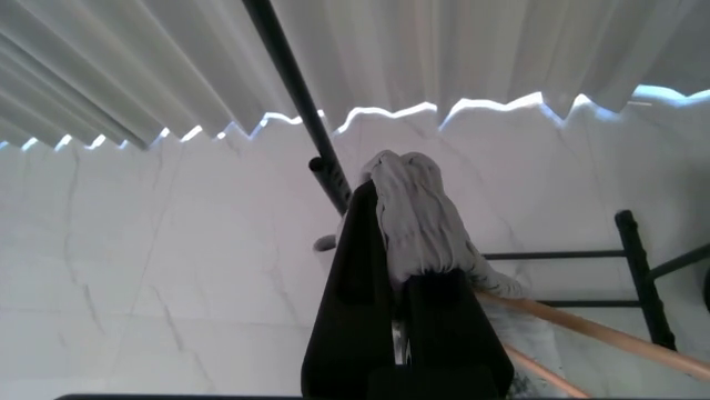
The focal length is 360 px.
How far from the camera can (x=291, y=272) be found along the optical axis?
1.24 metres

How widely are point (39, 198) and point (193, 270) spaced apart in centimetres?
95.3

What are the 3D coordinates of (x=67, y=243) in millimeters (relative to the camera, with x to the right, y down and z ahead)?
(-1207, 178, 1497)

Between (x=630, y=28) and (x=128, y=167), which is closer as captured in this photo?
(x=630, y=28)

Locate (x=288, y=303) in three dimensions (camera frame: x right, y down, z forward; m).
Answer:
(-0.214, 0.342, 1.198)

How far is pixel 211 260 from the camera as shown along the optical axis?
1.33 m

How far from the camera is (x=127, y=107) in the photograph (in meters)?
1.45

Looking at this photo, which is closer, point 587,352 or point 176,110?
point 587,352

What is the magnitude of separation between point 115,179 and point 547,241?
1.75 m

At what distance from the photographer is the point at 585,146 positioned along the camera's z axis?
1.22m

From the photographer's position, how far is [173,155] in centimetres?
157.6

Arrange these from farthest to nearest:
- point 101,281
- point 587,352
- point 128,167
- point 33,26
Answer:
point 128,167 → point 101,281 → point 33,26 → point 587,352

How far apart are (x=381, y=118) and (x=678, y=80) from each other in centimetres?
98.5

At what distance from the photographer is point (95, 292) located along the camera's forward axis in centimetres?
136.4

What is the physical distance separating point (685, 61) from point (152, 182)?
196.0 cm

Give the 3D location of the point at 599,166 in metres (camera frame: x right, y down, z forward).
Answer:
(0.816, -0.117, 1.178)

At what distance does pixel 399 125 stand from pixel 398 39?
0.36 m

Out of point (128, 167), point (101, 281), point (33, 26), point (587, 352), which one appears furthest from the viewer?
point (128, 167)

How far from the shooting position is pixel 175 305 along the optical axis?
50.28 inches

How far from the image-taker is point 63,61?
124.1cm

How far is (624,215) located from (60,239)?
6.936 feet

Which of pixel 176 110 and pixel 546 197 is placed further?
pixel 176 110

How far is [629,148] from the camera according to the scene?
1.18m
